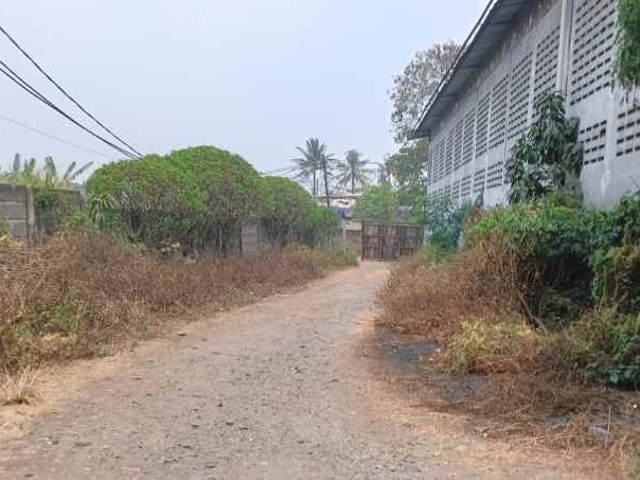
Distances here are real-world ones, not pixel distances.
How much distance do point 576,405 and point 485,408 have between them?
0.64 meters

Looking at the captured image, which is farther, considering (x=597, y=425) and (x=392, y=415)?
(x=392, y=415)

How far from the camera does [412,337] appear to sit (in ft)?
23.4

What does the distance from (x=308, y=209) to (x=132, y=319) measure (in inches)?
539

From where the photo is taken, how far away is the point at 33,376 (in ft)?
16.3

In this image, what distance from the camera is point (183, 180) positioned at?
36.3 feet

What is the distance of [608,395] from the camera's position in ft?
13.6

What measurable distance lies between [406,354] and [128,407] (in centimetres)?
297

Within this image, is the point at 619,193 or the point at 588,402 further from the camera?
the point at 619,193

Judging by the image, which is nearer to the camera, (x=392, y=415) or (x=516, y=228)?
(x=392, y=415)

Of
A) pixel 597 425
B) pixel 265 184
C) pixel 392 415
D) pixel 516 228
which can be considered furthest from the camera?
pixel 265 184

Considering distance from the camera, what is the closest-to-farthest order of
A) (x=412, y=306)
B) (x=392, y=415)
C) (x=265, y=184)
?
(x=392, y=415), (x=412, y=306), (x=265, y=184)

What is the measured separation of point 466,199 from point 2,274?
11.3 metres

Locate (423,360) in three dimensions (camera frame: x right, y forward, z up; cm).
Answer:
(107, 591, -125)

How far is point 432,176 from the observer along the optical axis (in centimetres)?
2232

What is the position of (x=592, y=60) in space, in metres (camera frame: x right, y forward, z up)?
(3.64, 7.50, 2.39)

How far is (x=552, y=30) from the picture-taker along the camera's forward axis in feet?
30.1

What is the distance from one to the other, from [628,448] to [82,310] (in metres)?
5.60

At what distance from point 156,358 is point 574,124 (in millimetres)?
6349

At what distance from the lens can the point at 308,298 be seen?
11538mm

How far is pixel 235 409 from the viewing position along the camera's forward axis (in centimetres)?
459

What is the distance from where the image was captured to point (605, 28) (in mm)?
7119

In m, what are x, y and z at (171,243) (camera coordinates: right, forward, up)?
(-2.88, 11.35, -0.06)
